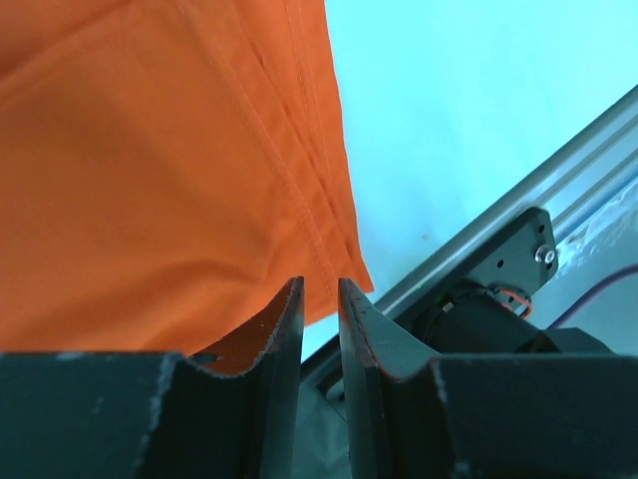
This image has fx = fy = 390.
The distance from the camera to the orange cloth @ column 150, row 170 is 16.0 centimetres.
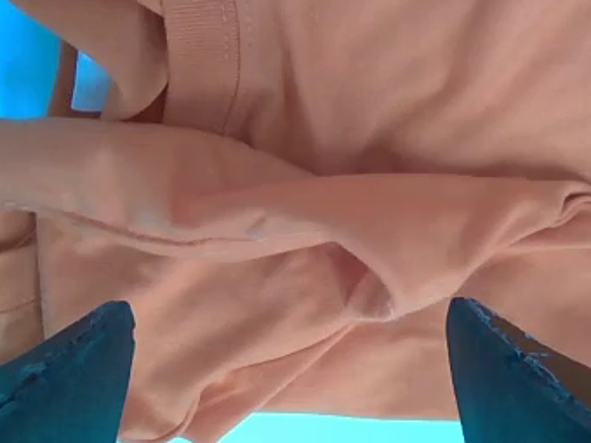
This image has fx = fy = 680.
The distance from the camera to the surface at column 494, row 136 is 21.2 centimetres.
